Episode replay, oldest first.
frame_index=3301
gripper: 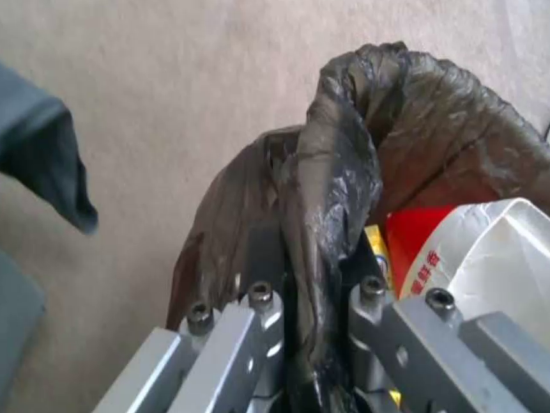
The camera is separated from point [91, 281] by 15.8 inches.
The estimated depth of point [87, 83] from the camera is 19.2 inches.
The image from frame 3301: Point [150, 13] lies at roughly 22.4 inches from the camera.
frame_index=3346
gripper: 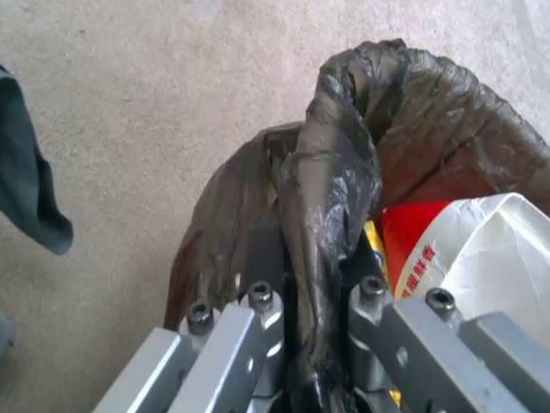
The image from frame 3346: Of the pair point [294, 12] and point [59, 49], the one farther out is point [294, 12].
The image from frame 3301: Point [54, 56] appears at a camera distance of 19.1 inches.
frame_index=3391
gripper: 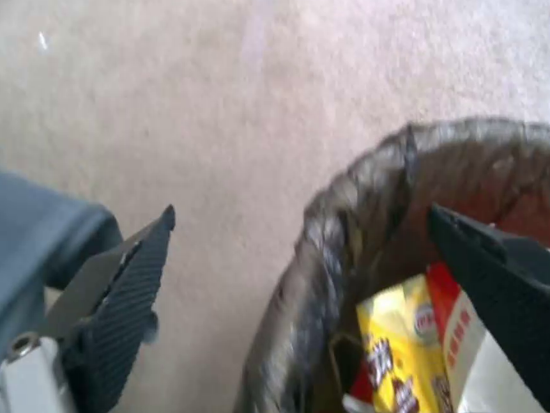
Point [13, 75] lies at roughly 22.3 inches from the camera.
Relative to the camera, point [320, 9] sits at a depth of 26.8 inches.
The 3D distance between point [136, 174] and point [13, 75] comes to 12.4 inches.
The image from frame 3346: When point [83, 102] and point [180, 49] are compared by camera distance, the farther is point [180, 49].
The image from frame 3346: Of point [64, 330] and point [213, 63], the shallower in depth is point [64, 330].
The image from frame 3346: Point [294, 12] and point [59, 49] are 15.3 inches apart.
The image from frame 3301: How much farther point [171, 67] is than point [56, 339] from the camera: 6.7 inches.
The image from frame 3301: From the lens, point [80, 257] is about 15.9 inches away.
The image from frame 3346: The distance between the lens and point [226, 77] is 19.2 inches.
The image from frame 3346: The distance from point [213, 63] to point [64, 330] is 13.4 inches.
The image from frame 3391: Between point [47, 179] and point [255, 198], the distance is 12.7 inches.
